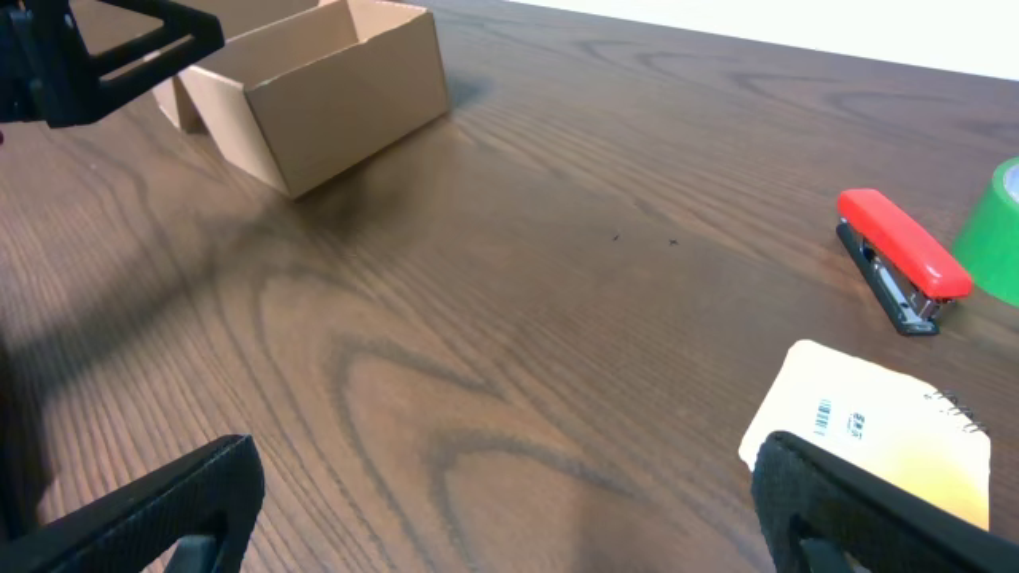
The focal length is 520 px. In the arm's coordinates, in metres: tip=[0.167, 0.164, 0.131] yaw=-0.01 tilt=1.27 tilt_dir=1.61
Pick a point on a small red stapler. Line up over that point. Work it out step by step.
Small red stapler: pixel (917, 279)
Spot straight below the gripper: below the picture
Gap right in the picture ≈ 0.195 m
Gap up in the picture ≈ 0.150 m
Picture right, in the arm's axes = (cos(yaw), sin(yaw)) = (cos(-0.01), sin(-0.01)) = (1.000, -0.010)
Picture up, in the arm's axes = (-sin(yaw), cos(yaw)) = (0.010, 1.000)
Move = gap right × picture right + gap up × picture up = 0.195 × (1.000, -0.010) + 0.150 × (0.010, 1.000) = (0.197, 0.148) m
Goal = tip + move = (0.167, 0.164) + (0.197, 0.148) = (0.364, 0.312) m
Distance to move = √(0.197² + 0.148²) = 0.246 m
Lined up before moving (within 0.02 m)? 0.246 ≥ 0.02, so no
